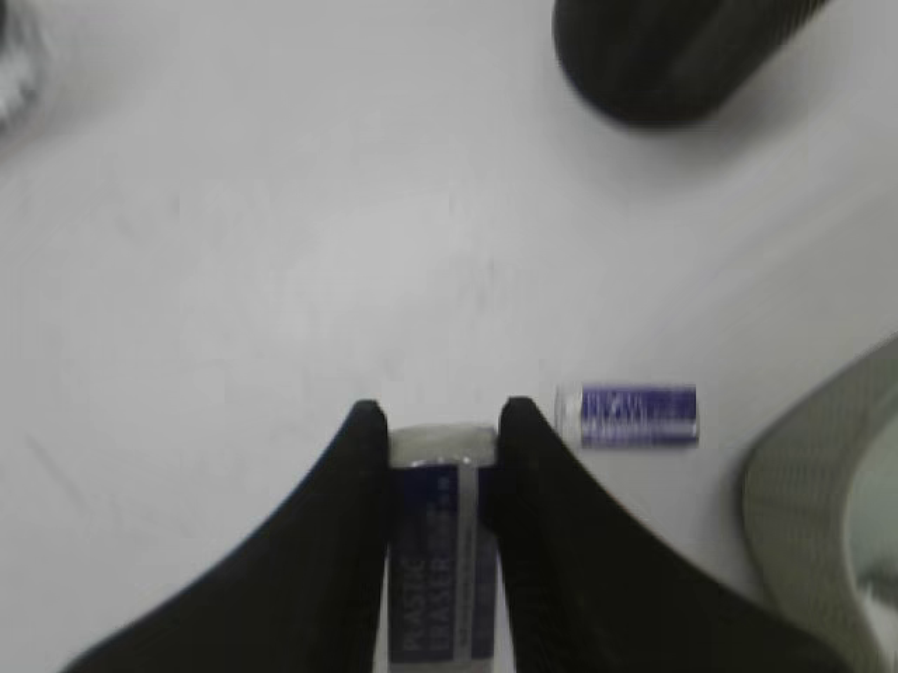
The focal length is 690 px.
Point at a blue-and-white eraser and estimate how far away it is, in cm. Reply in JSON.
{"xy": [594, 414], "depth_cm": 24.1}
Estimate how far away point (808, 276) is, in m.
0.26
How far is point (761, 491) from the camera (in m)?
0.22
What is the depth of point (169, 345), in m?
0.25
